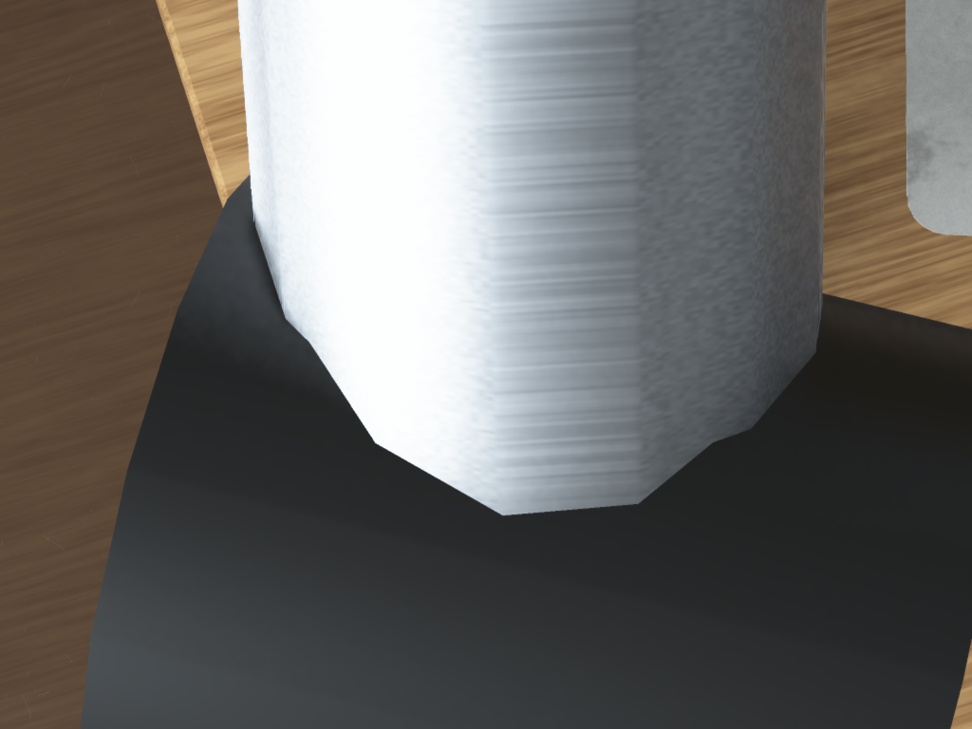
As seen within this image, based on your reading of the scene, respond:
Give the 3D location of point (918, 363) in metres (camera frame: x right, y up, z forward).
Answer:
(0.047, 0.000, 0.303)

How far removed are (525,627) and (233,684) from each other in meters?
0.032

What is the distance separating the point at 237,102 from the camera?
87.8cm

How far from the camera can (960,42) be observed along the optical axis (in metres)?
0.884

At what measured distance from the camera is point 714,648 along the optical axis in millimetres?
285

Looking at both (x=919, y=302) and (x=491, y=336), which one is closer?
(x=491, y=336)

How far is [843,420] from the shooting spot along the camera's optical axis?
11.60 inches

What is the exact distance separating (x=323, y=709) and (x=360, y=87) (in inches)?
2.59

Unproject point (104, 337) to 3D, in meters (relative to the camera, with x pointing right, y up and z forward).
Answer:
(-0.235, 0.017, 1.709)

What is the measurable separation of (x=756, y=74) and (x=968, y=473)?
0.049 metres

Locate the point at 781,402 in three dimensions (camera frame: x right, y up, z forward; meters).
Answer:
(0.032, -0.004, 0.296)

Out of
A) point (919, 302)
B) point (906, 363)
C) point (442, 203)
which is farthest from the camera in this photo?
point (919, 302)

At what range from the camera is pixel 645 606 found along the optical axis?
0.285m

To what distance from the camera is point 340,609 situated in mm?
288

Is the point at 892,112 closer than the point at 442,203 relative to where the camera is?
No

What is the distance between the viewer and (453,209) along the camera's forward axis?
0.276m

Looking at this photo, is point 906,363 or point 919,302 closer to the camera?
point 906,363

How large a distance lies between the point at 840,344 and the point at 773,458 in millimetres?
20

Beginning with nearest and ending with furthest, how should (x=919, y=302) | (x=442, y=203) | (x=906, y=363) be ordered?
(x=442, y=203) < (x=906, y=363) < (x=919, y=302)

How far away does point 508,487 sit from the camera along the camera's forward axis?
28.6 centimetres

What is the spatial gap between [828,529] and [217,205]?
146.8 cm

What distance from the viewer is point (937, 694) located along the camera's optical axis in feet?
0.928

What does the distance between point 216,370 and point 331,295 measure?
0.050ft
